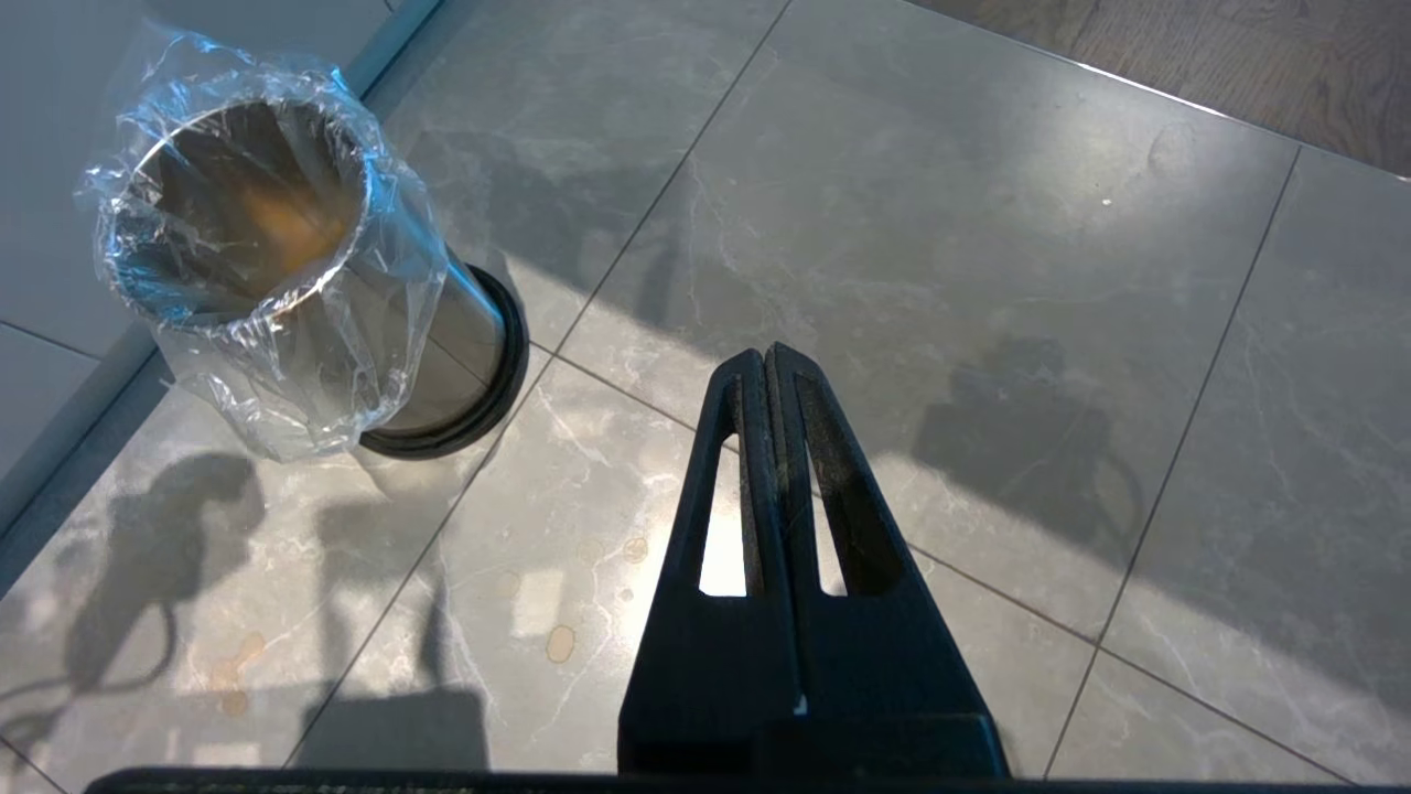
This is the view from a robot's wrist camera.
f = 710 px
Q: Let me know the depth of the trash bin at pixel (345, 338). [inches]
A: 20.1 in
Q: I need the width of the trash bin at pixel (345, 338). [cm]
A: 22.3 cm
